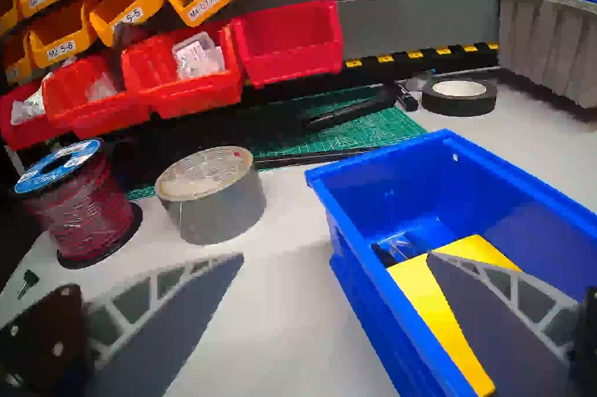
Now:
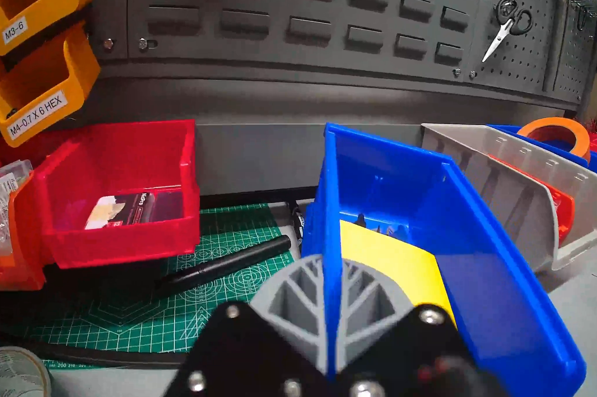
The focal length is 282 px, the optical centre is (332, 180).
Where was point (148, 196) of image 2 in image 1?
hidden
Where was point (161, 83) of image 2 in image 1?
out of view
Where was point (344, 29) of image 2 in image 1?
out of view
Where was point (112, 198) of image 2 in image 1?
hidden
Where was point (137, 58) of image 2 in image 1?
out of view
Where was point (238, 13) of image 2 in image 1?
out of view
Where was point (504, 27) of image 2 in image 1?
out of view
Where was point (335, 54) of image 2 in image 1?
out of view
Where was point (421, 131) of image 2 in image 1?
out of view
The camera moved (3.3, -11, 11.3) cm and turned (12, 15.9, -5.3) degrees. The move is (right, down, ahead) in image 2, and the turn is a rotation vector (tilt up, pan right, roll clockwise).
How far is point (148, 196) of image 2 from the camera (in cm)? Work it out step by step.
In image 1: hidden, so can't triangulate
Depth by eye ≈ 24.2 cm
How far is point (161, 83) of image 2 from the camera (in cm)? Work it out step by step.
In image 1: out of view, so can't triangulate
Depth by eye ≈ 28.5 cm
